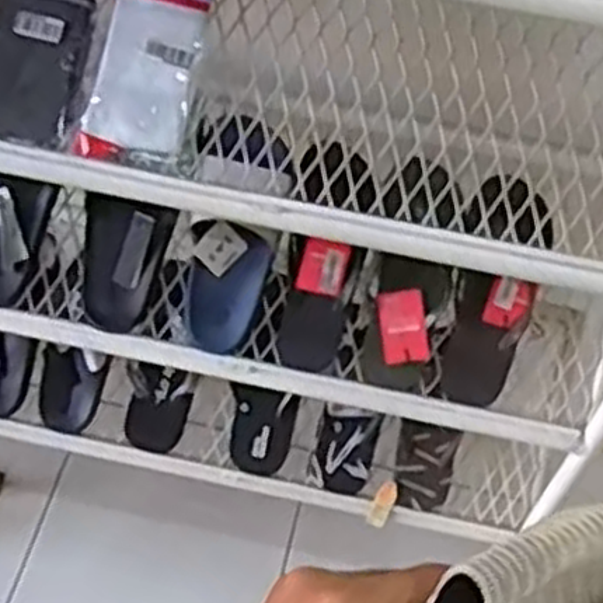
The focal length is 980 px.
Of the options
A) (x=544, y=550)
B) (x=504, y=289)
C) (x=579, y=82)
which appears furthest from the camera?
(x=504, y=289)

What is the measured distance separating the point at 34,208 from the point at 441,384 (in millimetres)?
516

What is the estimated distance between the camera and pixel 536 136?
92.7 centimetres

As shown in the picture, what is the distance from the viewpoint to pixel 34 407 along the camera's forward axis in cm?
139.6

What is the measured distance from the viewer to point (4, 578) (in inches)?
59.77

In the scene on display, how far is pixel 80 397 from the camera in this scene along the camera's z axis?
1370mm

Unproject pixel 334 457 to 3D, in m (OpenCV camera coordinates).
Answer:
(0.046, 0.218, 1.354)

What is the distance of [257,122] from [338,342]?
31.5 centimetres

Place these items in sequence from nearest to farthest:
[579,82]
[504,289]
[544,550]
[544,550] → [579,82] → [504,289]

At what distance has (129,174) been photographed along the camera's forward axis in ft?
3.109

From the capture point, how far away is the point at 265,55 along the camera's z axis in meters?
0.946

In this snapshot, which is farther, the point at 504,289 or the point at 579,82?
the point at 504,289

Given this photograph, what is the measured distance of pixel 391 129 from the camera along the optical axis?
0.938 meters

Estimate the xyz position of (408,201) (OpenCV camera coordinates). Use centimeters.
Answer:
(10.1, -9.4, 93.2)

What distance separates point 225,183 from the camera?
0.953 m

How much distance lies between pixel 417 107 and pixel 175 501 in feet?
2.690

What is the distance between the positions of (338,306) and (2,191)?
0.411 m

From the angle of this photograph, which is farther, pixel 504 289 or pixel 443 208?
pixel 504 289

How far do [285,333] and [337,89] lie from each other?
1.072ft

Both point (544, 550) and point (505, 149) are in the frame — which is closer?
point (544, 550)

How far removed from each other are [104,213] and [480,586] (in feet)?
2.824

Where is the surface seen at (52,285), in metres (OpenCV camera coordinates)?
(-0.299, -0.019, 1.183)

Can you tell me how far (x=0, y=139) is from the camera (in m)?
0.943
